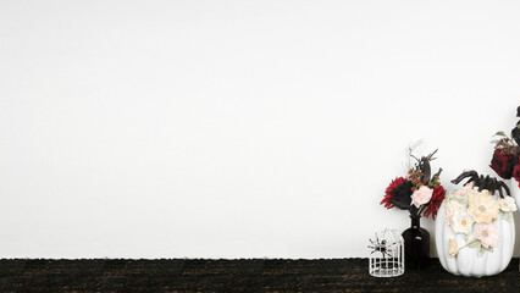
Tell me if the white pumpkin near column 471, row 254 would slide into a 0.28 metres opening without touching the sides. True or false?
true
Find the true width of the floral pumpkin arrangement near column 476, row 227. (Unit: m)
Probably around 0.17 metres.
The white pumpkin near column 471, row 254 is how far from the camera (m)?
The camera is 1.29 metres from the white pumpkin near column 471, row 254.
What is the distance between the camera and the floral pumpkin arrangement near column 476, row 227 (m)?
About 1.28 metres.
